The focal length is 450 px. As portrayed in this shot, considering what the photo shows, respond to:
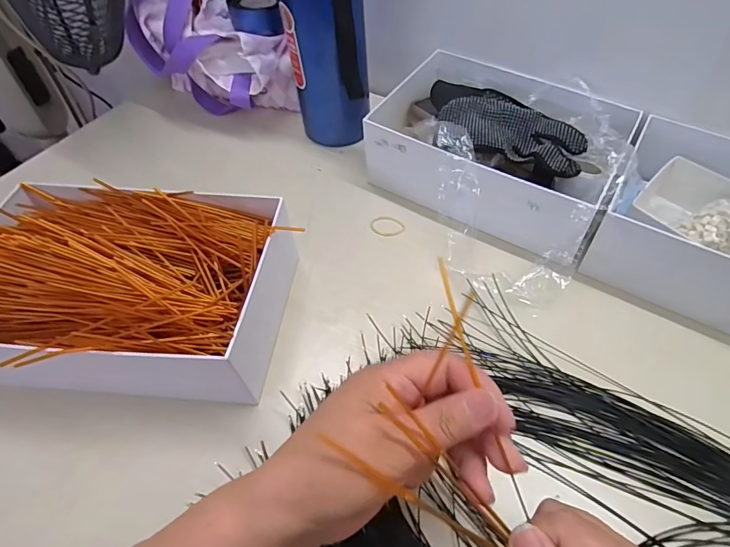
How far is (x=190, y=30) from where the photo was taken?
1.685ft

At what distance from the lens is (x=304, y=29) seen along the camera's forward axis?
437mm

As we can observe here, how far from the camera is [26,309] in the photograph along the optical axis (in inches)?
13.31

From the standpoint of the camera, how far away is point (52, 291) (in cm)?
34.0

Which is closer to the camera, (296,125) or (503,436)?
(503,436)

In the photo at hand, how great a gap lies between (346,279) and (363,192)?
0.377 feet

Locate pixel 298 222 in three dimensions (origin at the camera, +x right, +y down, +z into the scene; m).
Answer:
(-0.065, -0.052, 0.464)

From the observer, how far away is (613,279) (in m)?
0.40

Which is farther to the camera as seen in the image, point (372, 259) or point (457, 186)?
point (372, 259)

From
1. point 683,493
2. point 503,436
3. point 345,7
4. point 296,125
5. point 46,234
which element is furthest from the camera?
point 296,125

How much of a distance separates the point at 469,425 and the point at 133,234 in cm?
29.5

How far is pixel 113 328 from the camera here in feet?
1.06

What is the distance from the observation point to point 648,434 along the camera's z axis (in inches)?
12.34

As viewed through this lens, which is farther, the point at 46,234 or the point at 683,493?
the point at 46,234

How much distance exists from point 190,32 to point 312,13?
0.540ft

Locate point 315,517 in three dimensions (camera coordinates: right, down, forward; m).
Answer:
(-0.022, 0.113, 0.214)

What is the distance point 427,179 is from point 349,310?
139 millimetres

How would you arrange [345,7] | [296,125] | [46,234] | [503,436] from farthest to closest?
[296,125] > [345,7] > [46,234] > [503,436]

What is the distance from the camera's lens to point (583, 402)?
0.33 metres

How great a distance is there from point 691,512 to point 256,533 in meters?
0.28

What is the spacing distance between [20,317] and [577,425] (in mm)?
403

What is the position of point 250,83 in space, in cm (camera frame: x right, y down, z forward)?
(-12.4, -21.0, 51.5)

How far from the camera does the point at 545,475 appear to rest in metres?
0.31
